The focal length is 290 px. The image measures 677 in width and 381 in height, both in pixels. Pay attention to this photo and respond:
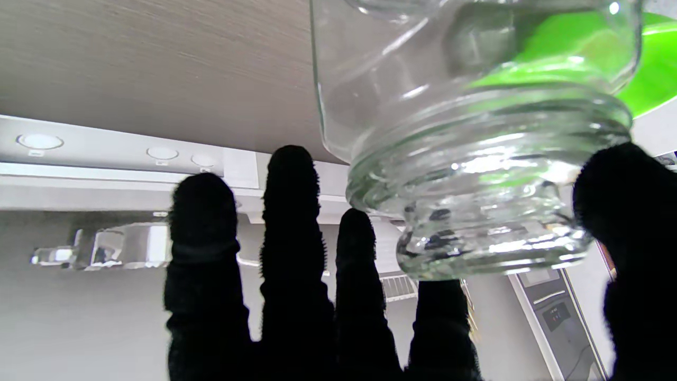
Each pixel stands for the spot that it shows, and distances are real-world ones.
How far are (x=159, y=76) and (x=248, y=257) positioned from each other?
197mm

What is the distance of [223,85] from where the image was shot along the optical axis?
26.0cm

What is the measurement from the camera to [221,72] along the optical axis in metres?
0.244

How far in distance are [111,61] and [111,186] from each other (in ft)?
0.421

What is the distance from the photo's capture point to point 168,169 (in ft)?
1.071

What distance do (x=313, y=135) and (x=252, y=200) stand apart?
0.370 feet

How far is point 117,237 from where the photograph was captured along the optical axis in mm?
266

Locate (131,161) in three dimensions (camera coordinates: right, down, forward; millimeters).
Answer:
(-231, -28, 309)

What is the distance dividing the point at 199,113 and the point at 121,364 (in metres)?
0.232

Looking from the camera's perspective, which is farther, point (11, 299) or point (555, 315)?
point (555, 315)

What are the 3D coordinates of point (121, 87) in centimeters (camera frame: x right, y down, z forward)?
(-19.4, -8.7, 24.9)

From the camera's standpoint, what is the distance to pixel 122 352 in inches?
9.24

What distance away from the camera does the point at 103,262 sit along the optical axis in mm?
251

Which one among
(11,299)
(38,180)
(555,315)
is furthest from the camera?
(555,315)

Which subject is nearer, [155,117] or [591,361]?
[155,117]

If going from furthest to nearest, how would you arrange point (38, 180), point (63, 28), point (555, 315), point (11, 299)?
point (555, 315)
point (38, 180)
point (11, 299)
point (63, 28)

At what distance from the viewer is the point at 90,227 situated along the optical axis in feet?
0.851

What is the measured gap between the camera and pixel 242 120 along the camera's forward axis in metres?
0.317

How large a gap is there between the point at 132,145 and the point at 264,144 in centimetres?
14.3

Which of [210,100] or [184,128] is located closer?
[210,100]

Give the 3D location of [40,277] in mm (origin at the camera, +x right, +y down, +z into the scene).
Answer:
(-246, 72, 229)

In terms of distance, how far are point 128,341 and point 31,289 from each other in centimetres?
8.3

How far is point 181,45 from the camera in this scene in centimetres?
21.3
